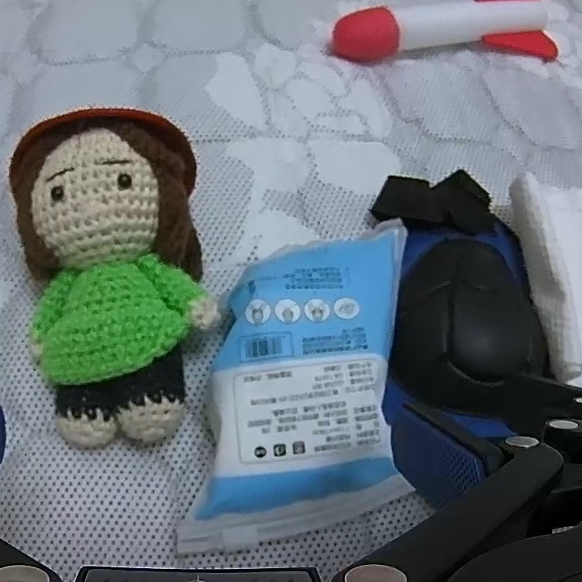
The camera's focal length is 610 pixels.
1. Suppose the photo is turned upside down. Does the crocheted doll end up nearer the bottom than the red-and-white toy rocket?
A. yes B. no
B
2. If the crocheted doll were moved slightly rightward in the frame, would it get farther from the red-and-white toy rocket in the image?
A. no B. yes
A
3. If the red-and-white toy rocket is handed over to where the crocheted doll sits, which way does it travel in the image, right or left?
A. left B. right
A
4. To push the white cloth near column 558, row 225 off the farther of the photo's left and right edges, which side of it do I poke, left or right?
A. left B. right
B
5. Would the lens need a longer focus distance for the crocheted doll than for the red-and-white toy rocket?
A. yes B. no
B
